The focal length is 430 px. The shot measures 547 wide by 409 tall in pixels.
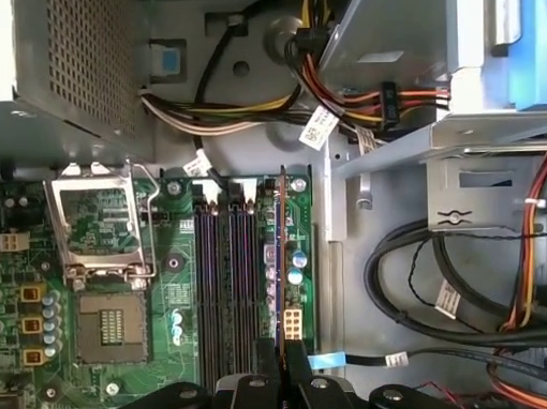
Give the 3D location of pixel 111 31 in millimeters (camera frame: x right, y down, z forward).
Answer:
(-69, -73, 178)

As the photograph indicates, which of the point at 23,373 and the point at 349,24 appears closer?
the point at 349,24

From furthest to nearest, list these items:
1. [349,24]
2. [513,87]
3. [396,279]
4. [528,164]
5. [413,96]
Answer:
[396,279] → [413,96] → [528,164] → [349,24] → [513,87]

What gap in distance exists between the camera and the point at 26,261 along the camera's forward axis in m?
0.236

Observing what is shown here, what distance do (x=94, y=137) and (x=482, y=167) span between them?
0.176m

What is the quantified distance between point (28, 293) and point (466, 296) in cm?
24.5

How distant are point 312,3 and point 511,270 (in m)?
0.195

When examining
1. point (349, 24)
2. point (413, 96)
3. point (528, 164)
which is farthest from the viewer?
point (413, 96)

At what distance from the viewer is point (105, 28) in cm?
17.0

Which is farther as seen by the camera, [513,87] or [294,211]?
[294,211]

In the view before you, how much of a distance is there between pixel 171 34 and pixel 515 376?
292 millimetres

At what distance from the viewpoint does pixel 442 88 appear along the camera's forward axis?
0.242 metres

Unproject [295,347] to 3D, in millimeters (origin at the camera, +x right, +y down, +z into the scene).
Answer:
(8, 52, 152)

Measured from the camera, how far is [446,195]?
0.685 ft

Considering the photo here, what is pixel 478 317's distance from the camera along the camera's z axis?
25.9 cm

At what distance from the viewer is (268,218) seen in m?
0.245

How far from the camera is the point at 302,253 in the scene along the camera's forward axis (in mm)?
241

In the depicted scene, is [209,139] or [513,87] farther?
[209,139]

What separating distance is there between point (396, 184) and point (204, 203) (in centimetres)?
11.8

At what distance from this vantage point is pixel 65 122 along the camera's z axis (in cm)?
13.0

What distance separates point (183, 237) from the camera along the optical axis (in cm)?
24.2

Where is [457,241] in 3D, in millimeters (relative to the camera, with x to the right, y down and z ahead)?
(111, 23, 262)

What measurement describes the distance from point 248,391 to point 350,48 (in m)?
0.140
